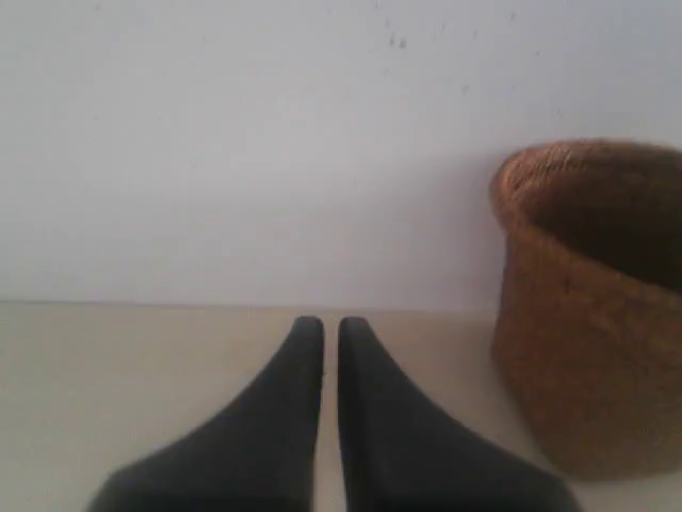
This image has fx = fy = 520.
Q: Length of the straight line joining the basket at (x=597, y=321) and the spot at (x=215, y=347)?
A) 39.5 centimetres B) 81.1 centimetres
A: A
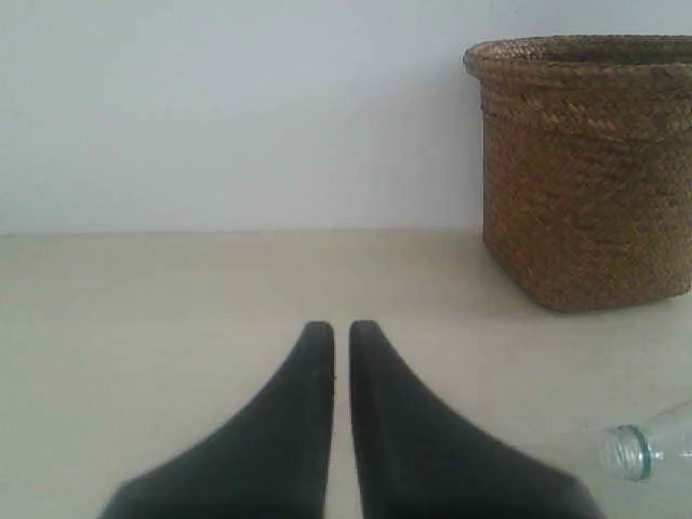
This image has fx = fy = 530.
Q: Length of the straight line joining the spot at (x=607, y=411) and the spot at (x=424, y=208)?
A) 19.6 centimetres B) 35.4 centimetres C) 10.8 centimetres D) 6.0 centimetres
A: B
